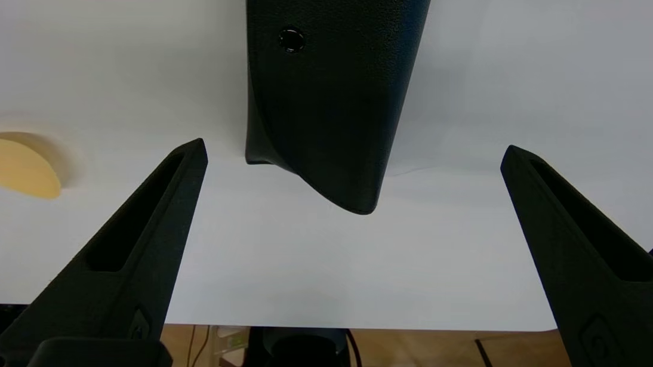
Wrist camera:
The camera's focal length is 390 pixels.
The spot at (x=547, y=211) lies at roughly 4.1 in from the camera.
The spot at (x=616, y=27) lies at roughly 6.8 in from the camera.
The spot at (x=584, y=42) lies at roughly 6.9 in from the camera.
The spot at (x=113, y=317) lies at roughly 2.8 in from the camera.
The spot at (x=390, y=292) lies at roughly 11.1 in from the camera.
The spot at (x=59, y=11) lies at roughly 6.0 in from the camera.
